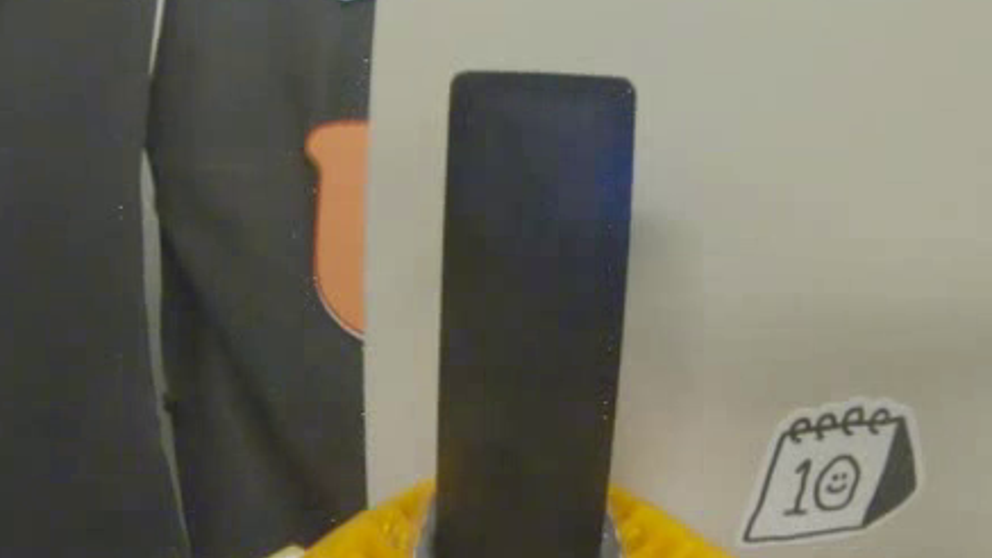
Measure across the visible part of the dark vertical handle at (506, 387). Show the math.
Physical span ≈ 3.2 cm
Edge pixels: (440, 384), (617, 393)
Apparent span = √((617 - 440)² + (393 - 384)²) = 177 px
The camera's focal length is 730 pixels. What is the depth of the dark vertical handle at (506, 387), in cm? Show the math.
Depth = focal length × physical span / apparent span = 730 × 3.2 / 177 = 13.2 cm
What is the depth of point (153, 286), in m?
1.023
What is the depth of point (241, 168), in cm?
94.6
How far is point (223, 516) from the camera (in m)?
1.027
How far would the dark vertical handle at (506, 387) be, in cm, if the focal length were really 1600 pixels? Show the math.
Depth = focal length × physical span / apparent span = 1600 × 3.2 / 177 = 28.9 cm
